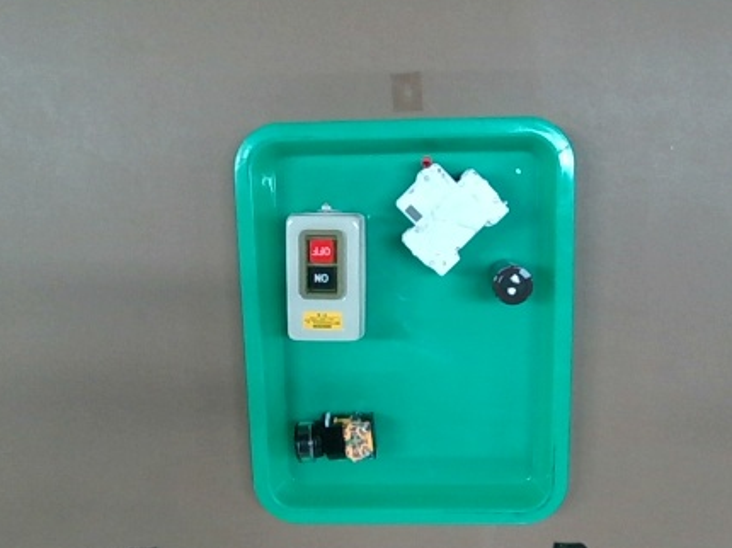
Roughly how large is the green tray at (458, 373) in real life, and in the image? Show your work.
True size ~ 33.0 cm
Edge pixels: (405, 121), (405, 521)
Size in pixels = 521 - 121 = 400 px
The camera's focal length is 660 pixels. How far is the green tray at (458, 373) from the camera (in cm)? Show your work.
Distance from the camera = focal length * true size / size in pixels = 660 * 33.0 / 400 = 54.5 cm
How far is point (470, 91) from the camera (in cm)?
52.1
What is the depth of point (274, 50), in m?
0.522
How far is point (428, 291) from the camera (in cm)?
55.0
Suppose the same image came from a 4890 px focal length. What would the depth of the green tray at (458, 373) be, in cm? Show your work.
Distance from the camera = focal length * true size / size in pixels = 4890 * 33.0 / 400 = 403.4 cm
